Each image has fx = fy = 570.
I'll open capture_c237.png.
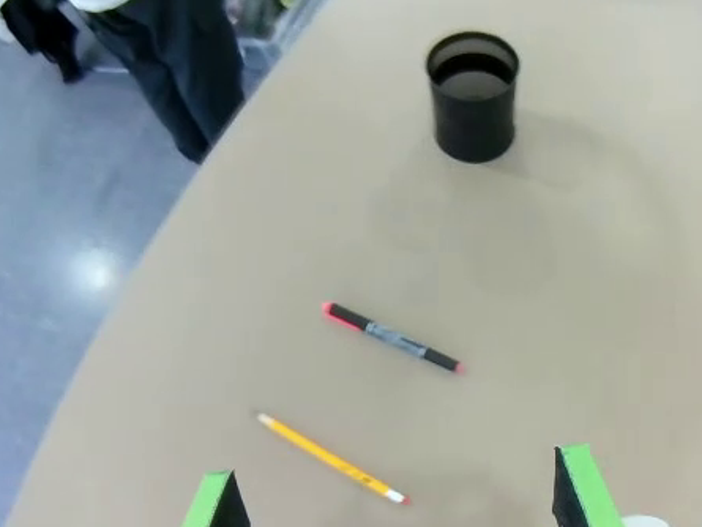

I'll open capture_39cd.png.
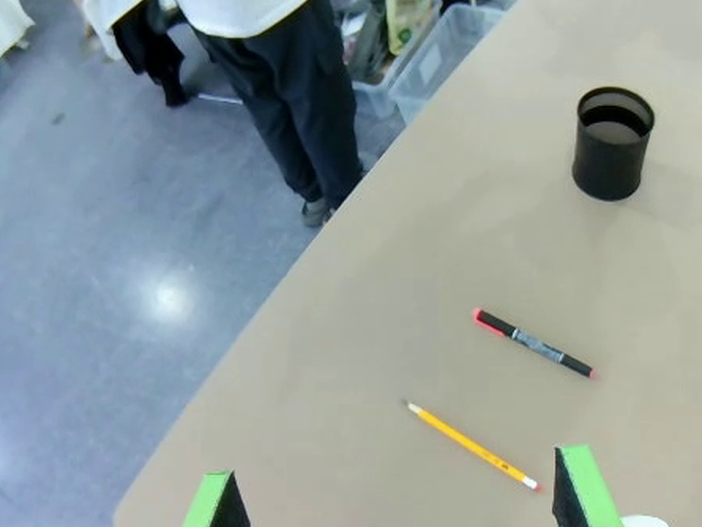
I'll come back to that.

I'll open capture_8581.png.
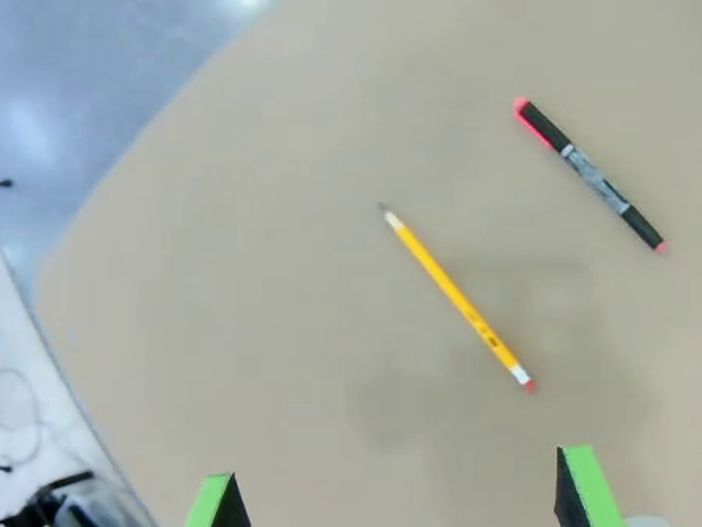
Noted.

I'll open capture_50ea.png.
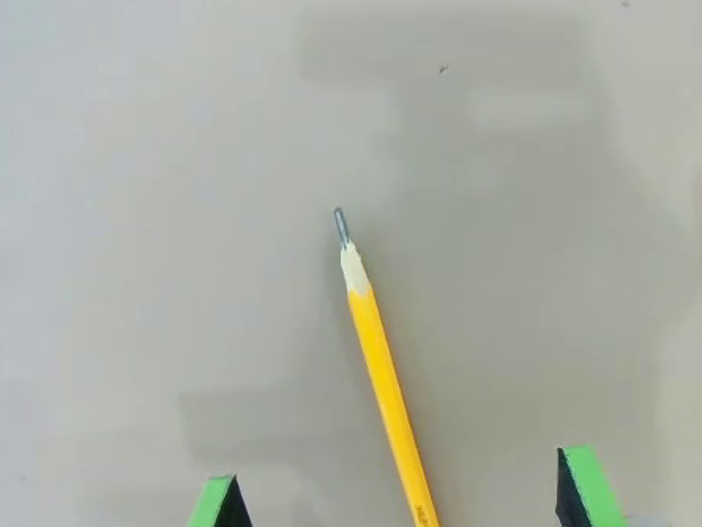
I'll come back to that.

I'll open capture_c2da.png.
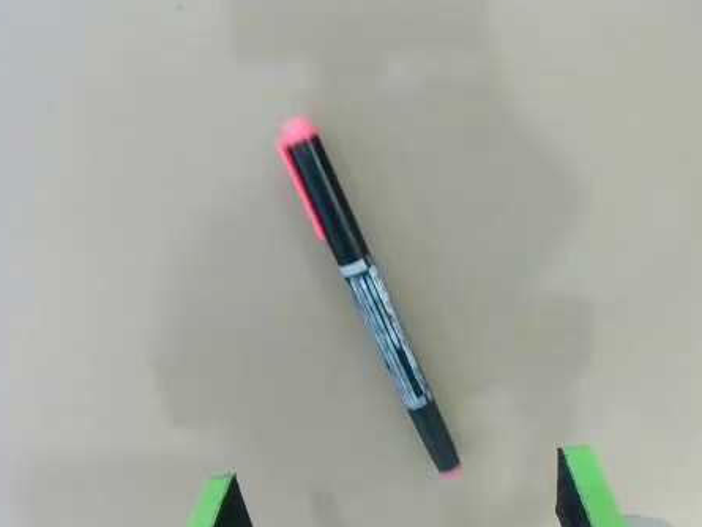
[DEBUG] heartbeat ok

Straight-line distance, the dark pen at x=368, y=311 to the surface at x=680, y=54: 0.142 meters.
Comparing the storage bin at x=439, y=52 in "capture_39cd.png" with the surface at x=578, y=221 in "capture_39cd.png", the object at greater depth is the storage bin at x=439, y=52 in "capture_39cd.png".
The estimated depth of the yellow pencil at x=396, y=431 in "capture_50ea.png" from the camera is 0.168 meters.
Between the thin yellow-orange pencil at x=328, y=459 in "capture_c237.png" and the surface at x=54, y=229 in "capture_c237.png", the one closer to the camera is the thin yellow-orange pencil at x=328, y=459 in "capture_c237.png".
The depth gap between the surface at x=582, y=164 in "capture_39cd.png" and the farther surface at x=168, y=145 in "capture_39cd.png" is 1.705 meters.
